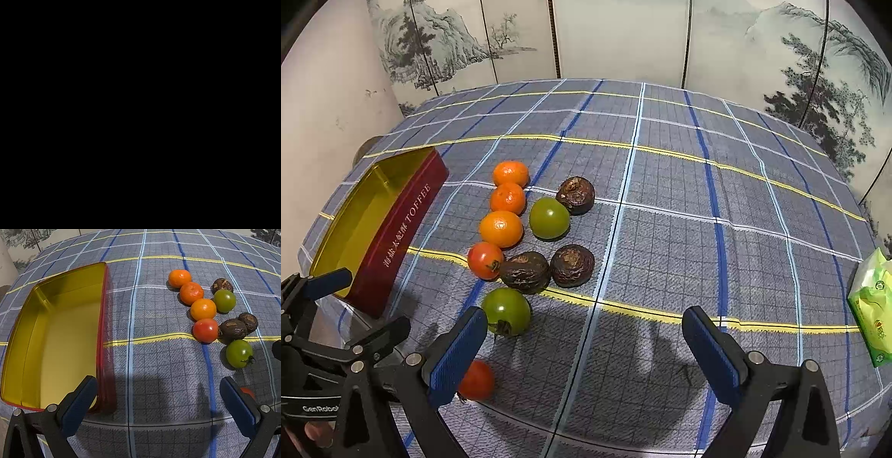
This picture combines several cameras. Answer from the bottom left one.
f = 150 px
Work out how far the spot at 224,348 is from the camera's viewpoint. Measure in mm.
=> 172 mm
Work out how far the bare tin at 101,316 is from the camera's viewpoint. Measure in mm.
=> 161 mm
Work out how far the spot at 96,450 is from the camera's viewpoint. Measure in mm.
=> 132 mm
Work out how far the spot at 212,248 is from the camera's viewpoint. Measure in mm.
=> 314 mm
Work out how far the spot at 218,407 is from the camera's viewpoint. Measure in mm.
=> 138 mm
